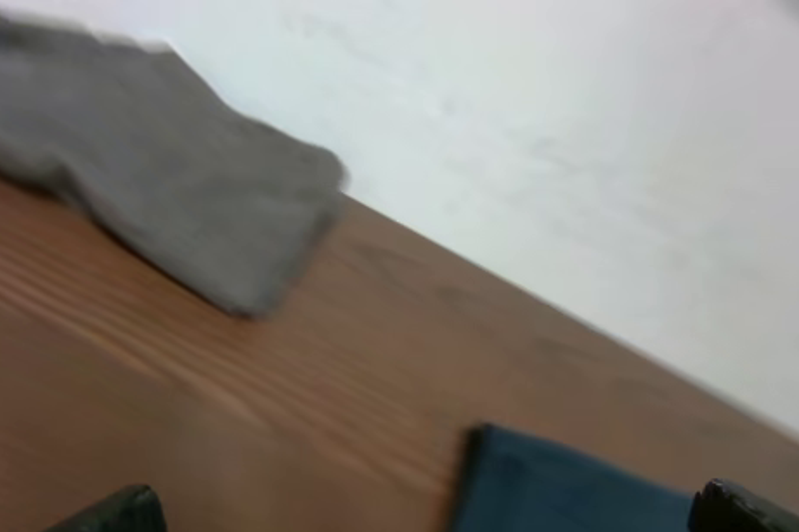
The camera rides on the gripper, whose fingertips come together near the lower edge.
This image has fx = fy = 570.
The grey garment seen at (84, 113) lies ahead of the gripper tips, along the gripper axis, by 34.0cm.
The left/right displacement of the grey garment seen at (84, 113) relative to the tool tip is 24.1cm to the left.
